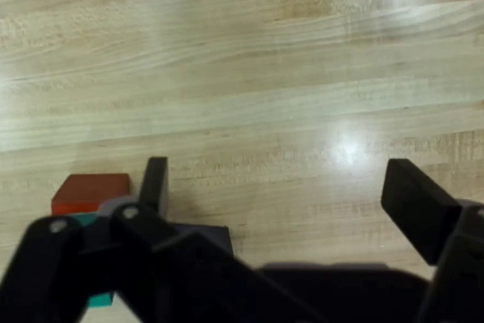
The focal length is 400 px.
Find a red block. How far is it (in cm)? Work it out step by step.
Pixel: (87, 189)
Endpoints: (54, 195), (130, 190)
Size in the image = √((130 − 54)² + (195 − 190)²) = 76 px
Physical size ≈ 5.7 cm
Distance from the camera = focal length × physical size / size in the image = 400 × 5.7 / 76 = 30.0 cm
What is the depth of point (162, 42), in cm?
30.1
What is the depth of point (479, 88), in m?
0.320
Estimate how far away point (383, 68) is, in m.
0.313
